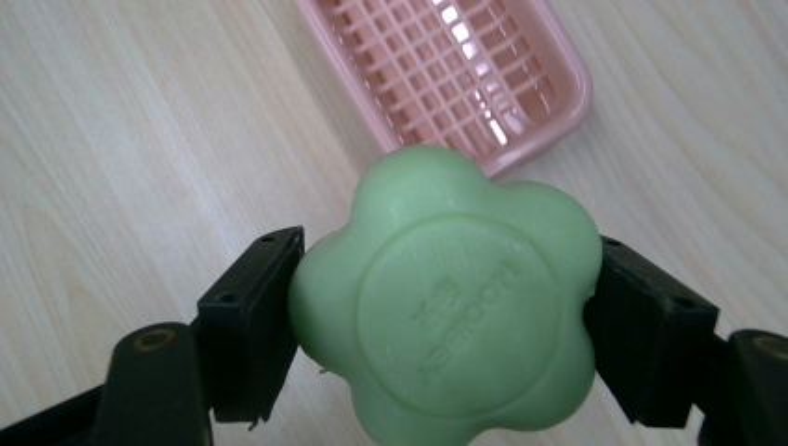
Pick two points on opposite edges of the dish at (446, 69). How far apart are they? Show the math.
Actual span ≈ 9.4 cm
Edges: (346, 88), (591, 88)
Span in pixels = 591 - 346 = 245 px
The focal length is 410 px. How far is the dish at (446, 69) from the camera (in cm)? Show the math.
Depth = focal length · actual span / span in pixels = 410 · 9.4 / 245 = 15.7 cm
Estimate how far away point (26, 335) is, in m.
0.18
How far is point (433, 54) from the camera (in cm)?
17.2
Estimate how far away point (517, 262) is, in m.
0.07
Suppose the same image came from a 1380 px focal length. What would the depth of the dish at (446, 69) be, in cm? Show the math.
Depth = focal length · actual span / span in pixels = 1380 · 9.4 / 245 = 52.9 cm
